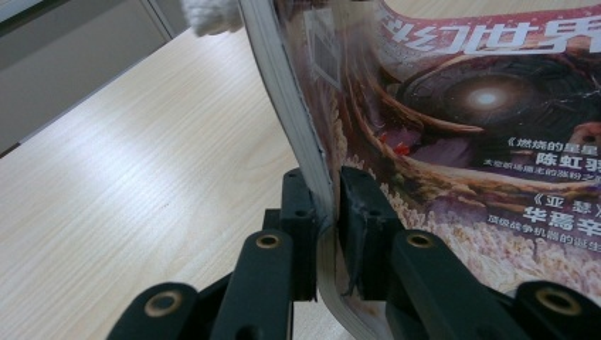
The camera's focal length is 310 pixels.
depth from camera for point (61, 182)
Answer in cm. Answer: Relative to the camera, point (61, 182) sits at a depth of 29.2 cm.
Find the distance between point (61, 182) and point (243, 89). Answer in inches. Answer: The Euclidean distance from point (61, 182) to point (243, 89) measures 7.7 in.
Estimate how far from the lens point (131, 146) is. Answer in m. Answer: The camera is separated from point (131, 146) by 0.297 m.
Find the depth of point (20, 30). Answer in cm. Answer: The range from the camera to point (20, 30) is 127.5 cm.
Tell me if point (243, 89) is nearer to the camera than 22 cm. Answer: no
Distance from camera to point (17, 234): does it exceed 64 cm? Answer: no
